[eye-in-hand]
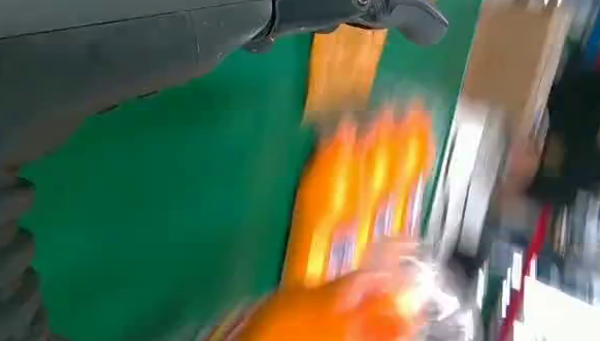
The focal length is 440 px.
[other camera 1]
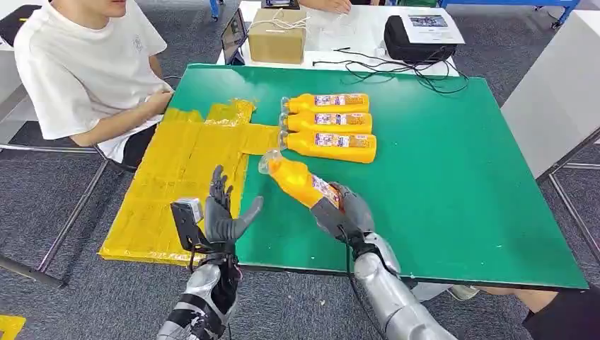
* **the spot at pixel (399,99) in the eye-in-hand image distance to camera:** 543 millimeters
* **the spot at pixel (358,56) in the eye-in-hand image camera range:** 430 millimeters
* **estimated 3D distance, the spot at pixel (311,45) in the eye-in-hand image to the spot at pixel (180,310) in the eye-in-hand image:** 243 millimeters
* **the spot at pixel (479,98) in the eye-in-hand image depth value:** 744 millimeters
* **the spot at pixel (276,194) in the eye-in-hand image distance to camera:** 414 millimeters
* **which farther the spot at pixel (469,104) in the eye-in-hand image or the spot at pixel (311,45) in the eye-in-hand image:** the spot at pixel (469,104) in the eye-in-hand image
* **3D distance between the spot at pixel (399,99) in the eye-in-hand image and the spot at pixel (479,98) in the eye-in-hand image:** 279 millimeters
